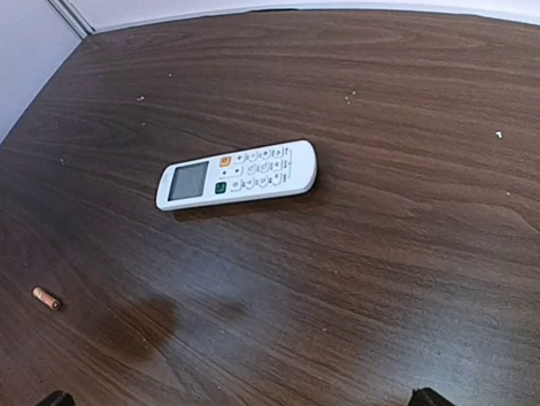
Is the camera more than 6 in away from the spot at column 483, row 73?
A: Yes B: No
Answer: A
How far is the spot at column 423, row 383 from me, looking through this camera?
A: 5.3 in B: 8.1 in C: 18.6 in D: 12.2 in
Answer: B
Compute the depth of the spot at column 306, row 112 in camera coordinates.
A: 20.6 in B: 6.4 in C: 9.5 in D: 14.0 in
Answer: D
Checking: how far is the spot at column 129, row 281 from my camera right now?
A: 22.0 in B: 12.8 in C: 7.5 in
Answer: B
